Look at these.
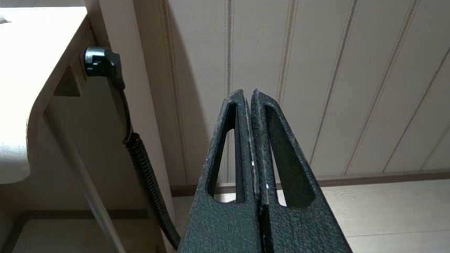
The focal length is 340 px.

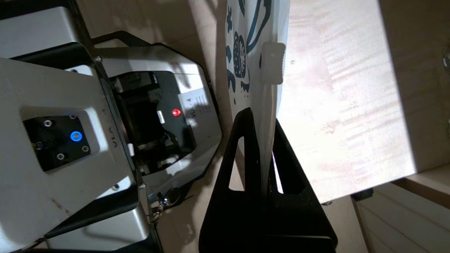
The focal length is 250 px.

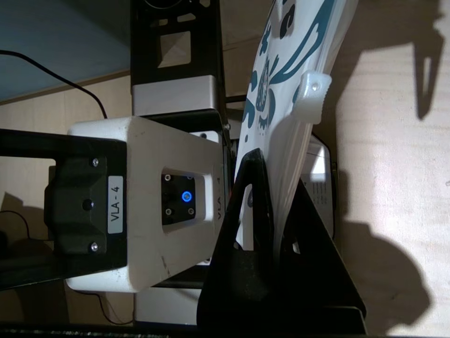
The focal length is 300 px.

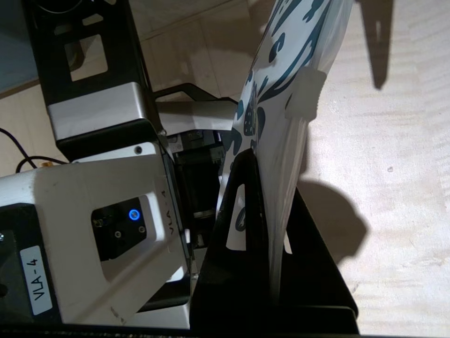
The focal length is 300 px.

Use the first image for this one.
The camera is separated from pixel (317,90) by 63.9 centimeters.
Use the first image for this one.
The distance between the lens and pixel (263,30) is 54.1 centimeters.
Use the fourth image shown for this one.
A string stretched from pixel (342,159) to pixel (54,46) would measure 43.5 centimeters.
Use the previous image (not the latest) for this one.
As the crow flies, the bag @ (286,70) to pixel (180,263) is 24.9 centimeters.
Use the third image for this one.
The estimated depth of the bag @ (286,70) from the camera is 10.3 centimeters.
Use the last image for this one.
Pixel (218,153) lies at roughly 93.3 centimeters from the camera.
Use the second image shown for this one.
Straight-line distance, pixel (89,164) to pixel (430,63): 42.2 centimeters.
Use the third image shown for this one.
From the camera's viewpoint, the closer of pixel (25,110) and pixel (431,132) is pixel (431,132).
